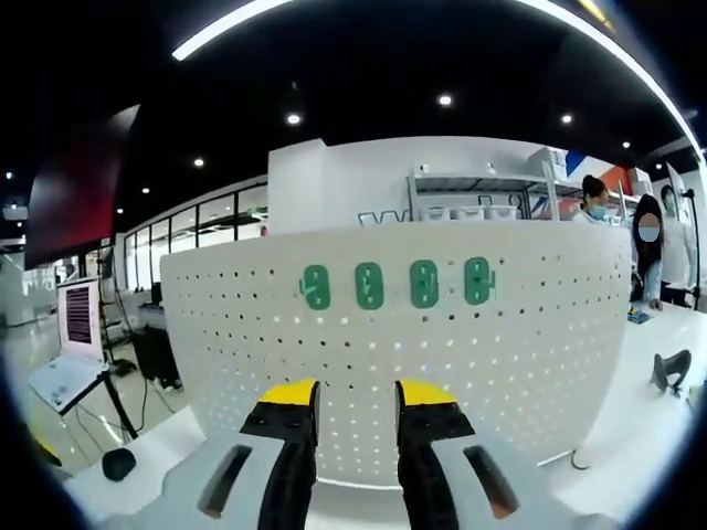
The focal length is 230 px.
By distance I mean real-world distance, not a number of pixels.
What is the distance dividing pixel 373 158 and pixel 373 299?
8.950 ft

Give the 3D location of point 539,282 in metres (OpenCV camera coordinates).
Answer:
(0.184, 0.009, 0.183)

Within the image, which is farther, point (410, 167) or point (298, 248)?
point (410, 167)

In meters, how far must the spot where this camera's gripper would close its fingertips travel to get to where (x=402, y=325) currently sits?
0.093

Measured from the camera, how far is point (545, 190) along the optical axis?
6.468 feet

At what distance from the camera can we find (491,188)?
85.61 inches

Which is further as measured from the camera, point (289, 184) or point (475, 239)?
point (289, 184)

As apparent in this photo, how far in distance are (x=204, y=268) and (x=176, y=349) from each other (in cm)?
17.7

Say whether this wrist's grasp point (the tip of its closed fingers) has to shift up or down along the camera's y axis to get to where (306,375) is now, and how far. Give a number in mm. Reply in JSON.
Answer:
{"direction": "down", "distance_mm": 60}

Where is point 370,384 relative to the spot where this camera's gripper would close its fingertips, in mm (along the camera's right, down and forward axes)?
(3, 62, 99)

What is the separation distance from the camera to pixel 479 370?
0.665 ft

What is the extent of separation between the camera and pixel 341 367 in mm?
231

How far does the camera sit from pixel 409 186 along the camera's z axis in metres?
2.493

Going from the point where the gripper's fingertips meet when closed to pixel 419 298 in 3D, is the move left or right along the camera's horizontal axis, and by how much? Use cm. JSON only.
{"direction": "right", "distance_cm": 4.6}

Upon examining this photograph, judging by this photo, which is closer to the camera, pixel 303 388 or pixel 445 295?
pixel 303 388

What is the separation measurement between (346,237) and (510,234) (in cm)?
16.0

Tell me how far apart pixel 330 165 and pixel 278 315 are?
109.24 inches

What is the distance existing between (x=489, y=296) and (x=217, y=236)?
4372 mm

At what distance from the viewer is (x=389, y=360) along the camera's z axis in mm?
221

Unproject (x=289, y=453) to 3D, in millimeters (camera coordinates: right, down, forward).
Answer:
(-20, 52, 51)

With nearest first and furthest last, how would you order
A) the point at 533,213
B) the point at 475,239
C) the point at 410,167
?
the point at 475,239 → the point at 410,167 → the point at 533,213

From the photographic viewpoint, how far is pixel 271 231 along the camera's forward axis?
2599mm

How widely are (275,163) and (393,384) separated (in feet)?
9.742

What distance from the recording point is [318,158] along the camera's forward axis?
2.478 m

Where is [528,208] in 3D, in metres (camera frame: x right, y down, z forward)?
(2.064, -0.790, 2.186)

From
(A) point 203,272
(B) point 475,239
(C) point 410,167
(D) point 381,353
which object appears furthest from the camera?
(C) point 410,167

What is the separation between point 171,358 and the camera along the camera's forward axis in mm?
1664
